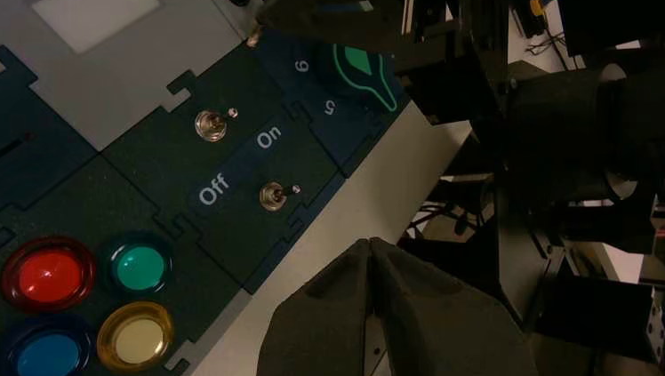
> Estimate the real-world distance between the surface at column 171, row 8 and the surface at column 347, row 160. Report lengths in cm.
13.7 centimetres
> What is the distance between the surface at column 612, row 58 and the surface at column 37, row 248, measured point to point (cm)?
100.8 centimetres
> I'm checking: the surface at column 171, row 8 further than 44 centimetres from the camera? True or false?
false
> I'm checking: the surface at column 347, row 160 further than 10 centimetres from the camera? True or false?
true
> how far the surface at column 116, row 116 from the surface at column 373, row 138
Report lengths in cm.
16.5 centimetres
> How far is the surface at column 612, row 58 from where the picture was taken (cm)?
79.8 centimetres
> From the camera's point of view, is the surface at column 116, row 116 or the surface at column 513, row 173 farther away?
the surface at column 513, row 173
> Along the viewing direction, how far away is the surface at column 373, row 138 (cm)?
28.2 centimetres
